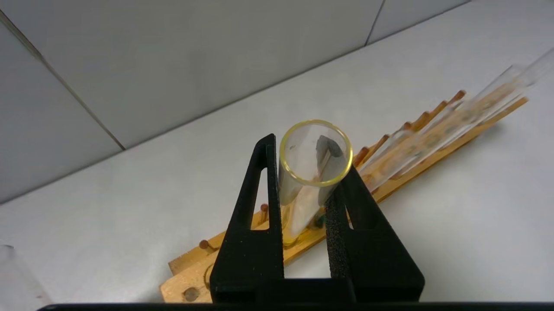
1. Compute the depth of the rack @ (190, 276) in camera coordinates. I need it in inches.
It's roughly 8.3 inches from the lens.
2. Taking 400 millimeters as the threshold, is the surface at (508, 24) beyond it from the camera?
yes
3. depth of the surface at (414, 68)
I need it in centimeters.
The surface at (414, 68) sits about 44.6 centimeters away.
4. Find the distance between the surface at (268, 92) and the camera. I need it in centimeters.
41.0 centimeters or so.
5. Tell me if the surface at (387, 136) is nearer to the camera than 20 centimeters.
no
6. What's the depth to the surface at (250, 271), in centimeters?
Its depth is about 7.0 centimeters.
